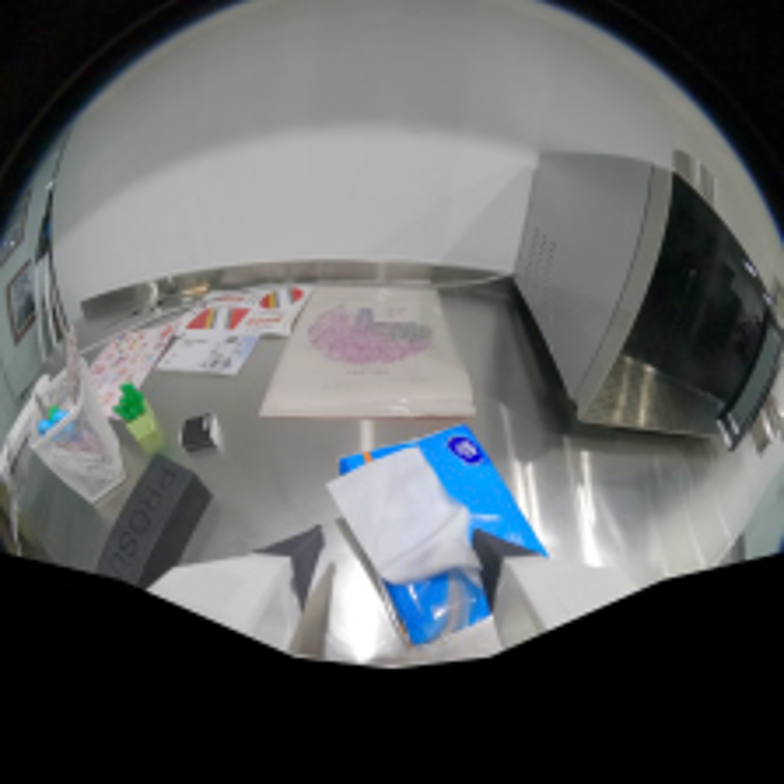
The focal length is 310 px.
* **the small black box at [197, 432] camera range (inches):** 10
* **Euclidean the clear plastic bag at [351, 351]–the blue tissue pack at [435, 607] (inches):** 12
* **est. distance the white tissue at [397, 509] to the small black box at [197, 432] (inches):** 8
